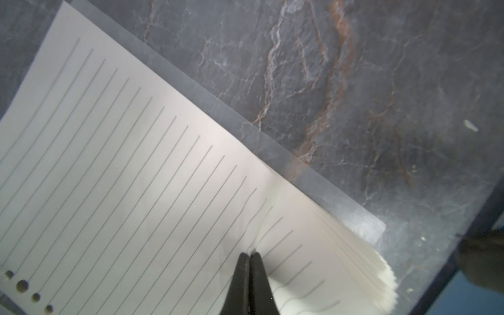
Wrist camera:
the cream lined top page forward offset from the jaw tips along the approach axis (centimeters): 1.7
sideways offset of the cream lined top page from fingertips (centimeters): left 6.4
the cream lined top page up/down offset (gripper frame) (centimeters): up 2.5
